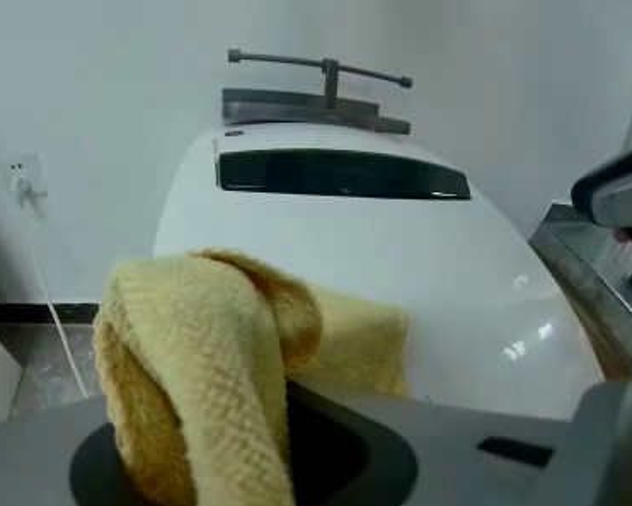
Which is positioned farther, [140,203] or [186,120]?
[140,203]

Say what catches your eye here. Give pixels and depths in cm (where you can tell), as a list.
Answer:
- lid [442, 268]: 21.1 cm
- cloth [215, 396]

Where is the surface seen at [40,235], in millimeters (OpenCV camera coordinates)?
(-550, -32, 329)

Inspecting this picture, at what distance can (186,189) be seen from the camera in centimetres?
19.2

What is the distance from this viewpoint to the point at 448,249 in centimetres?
23.2

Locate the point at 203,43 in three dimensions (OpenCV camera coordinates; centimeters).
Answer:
(-14.4, -31.2, 28.8)

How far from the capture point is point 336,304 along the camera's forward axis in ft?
0.454

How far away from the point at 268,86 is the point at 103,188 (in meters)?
0.343

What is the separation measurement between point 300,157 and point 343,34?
306mm

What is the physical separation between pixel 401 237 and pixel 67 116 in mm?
493

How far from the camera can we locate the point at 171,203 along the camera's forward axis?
0.178 meters

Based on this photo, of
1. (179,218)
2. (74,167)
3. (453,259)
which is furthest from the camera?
(74,167)

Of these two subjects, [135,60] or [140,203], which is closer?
[135,60]

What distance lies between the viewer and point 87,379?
42.7 centimetres

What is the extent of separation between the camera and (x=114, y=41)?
0.227 m

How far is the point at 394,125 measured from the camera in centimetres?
38.4

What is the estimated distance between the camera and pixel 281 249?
0.176 metres

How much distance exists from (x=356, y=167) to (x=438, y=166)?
0.124 metres
